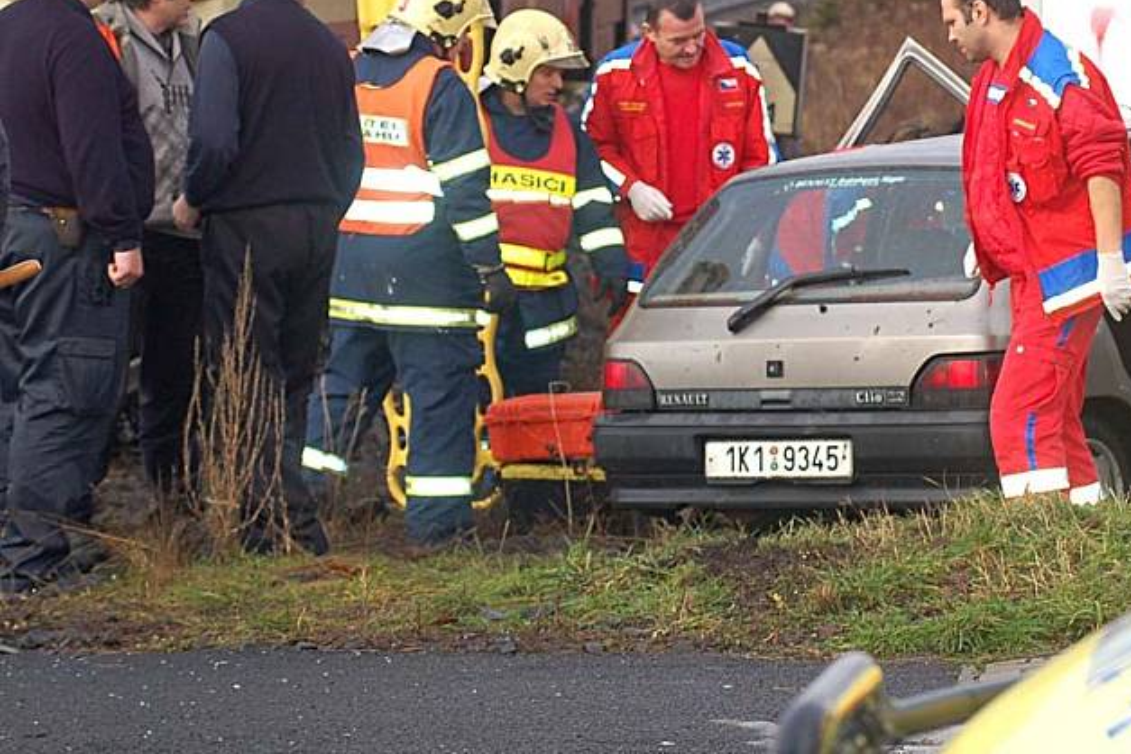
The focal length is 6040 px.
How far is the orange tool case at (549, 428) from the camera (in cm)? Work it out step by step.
Opposite edges: (484, 418), (599, 414)
True size ~ 35.2 cm
Apparent size = sqrt((599 - 484)**2 + (418 - 414)**2) = 115 px
Distance from the camera = focal length * true size / apparent size = 6040 * 35.2 / 115 = 1848.8 cm
